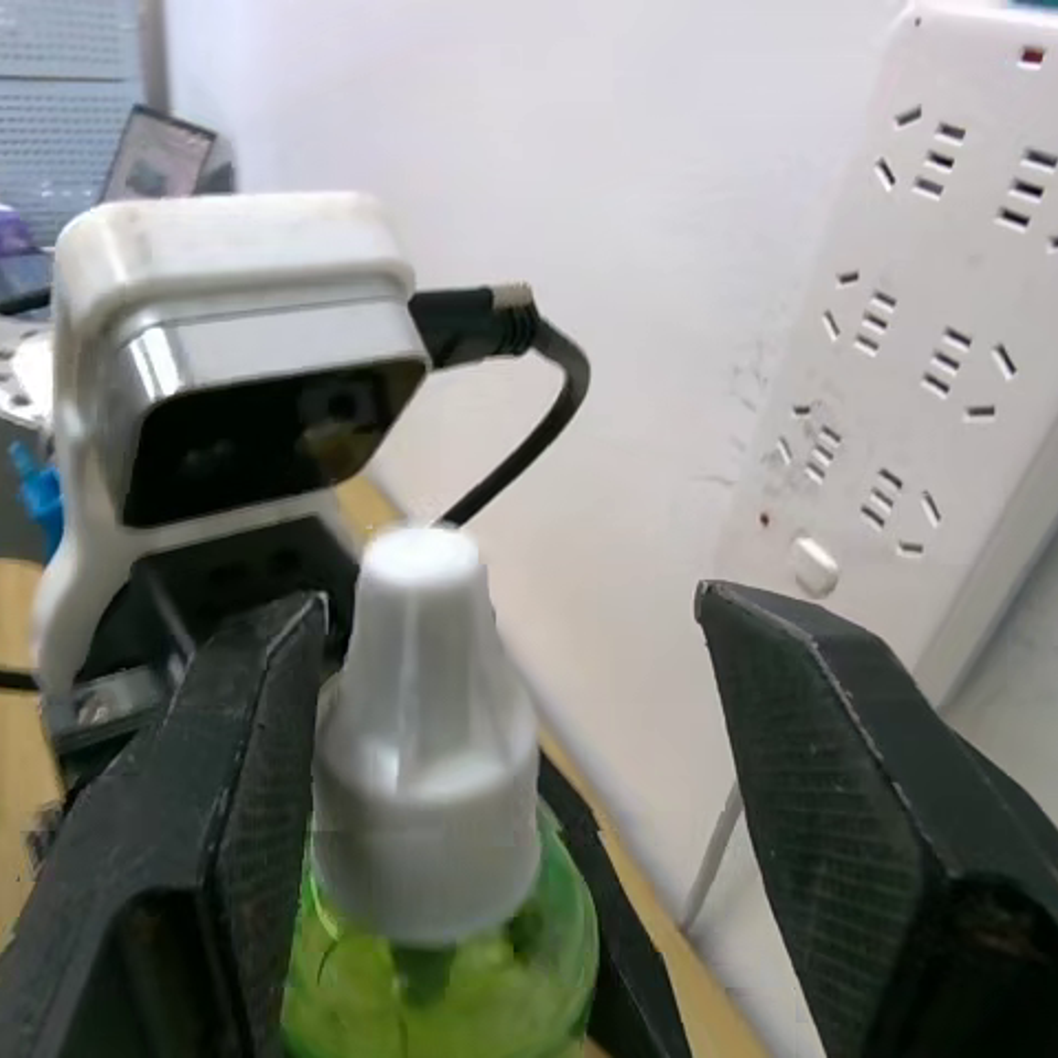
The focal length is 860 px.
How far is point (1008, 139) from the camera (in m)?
0.189
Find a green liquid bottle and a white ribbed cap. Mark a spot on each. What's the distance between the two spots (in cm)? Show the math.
Green liquid bottle: pixel (446, 924), depth ≈ 9.8 cm
White ribbed cap: pixel (426, 847), depth ≈ 9.5 cm
Offset in the image plane ≈ 1.0 cm
Depth offset = 9.8 − 9.5 = 0.3 cm
Straight-line distance = √(offset in the image plane² + depth offset²) = √(1.0² + 0.3²) = 1.0 cm
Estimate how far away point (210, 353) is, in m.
0.108
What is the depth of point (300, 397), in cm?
11.8
